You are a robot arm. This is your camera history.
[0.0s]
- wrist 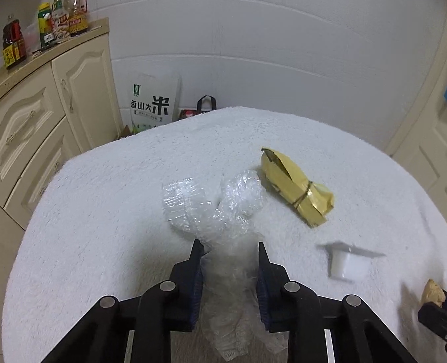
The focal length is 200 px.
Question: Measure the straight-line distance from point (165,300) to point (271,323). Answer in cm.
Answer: ~4.0 centimetres

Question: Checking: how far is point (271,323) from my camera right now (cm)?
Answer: ~6.0 centimetres

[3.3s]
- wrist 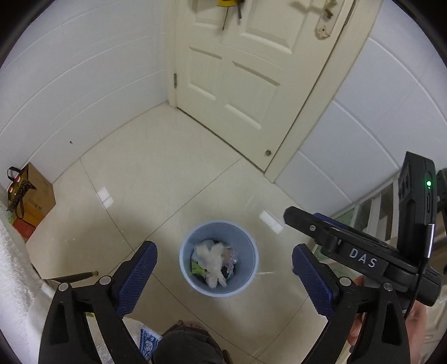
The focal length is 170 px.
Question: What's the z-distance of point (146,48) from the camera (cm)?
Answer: ~49.0 centimetres

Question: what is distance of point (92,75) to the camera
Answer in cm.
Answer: ~43.1 centimetres

